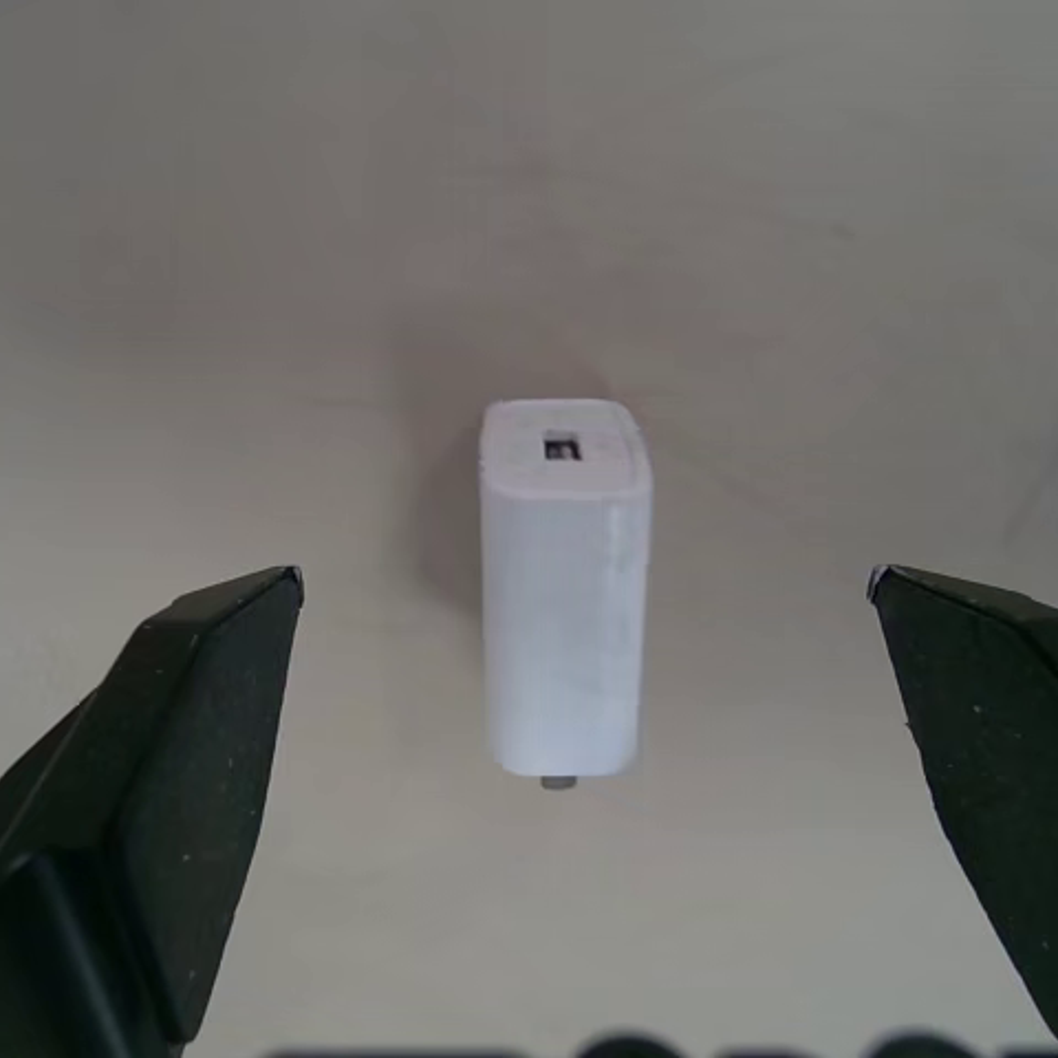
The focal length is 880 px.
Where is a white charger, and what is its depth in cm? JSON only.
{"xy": [563, 583], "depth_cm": 11.7}
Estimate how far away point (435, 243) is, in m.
0.130
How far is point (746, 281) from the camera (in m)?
0.132
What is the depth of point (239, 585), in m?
0.094
